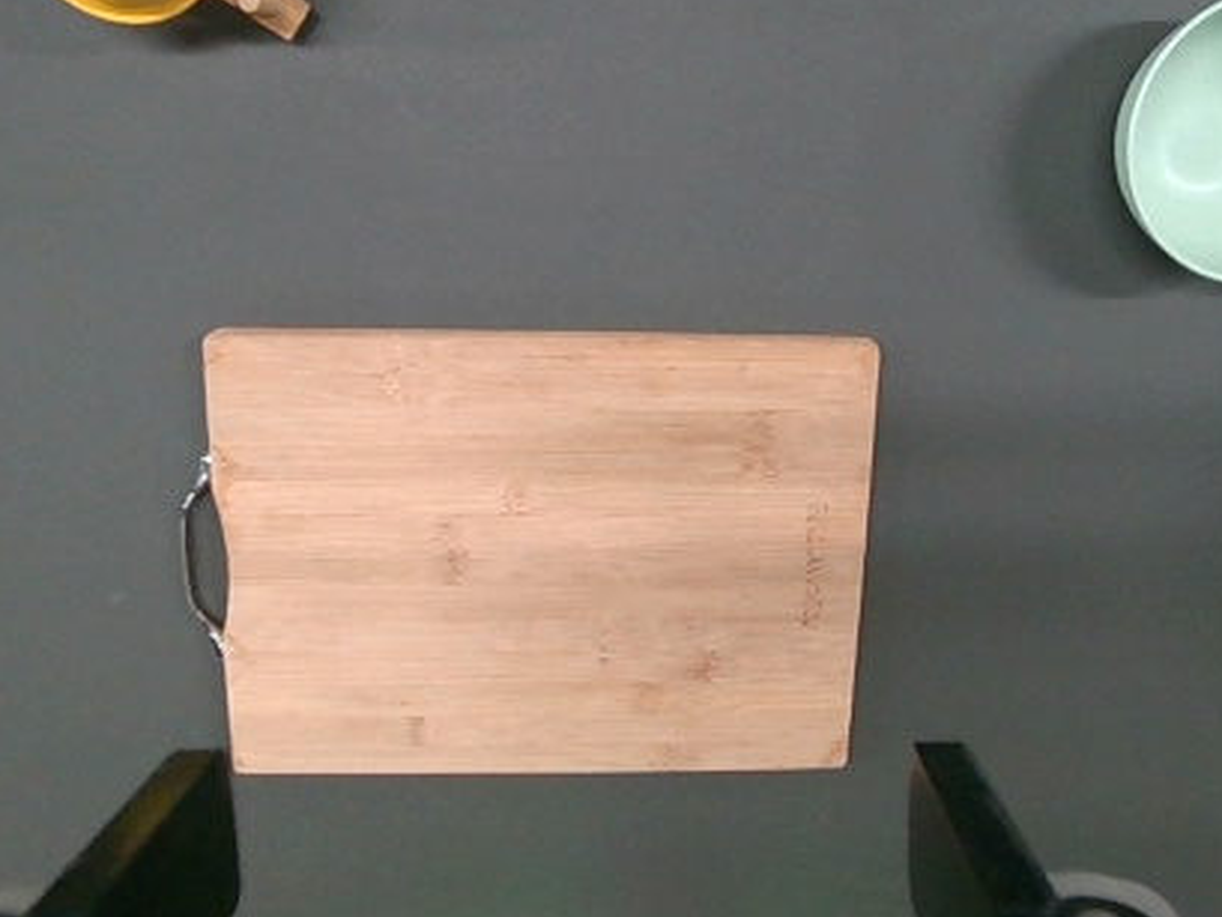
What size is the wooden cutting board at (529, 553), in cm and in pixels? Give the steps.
True size ≈ 32.5 cm
Edges: (228, 550), (862, 558)
Size in pixels = √((862 - 228)² + (558 - 550)²) = 634 px
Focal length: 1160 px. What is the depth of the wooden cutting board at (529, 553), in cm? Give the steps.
Depth = focal length · true size / size in pixels = 1160 · 32.5 / 634 = 59.5 cm
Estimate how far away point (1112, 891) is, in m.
0.676
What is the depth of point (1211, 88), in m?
0.566
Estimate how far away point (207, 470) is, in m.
0.586
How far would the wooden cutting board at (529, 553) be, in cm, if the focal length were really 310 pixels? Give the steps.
Depth = focal length · true size / size in pixels = 310 · 32.5 / 634 = 15.9 cm
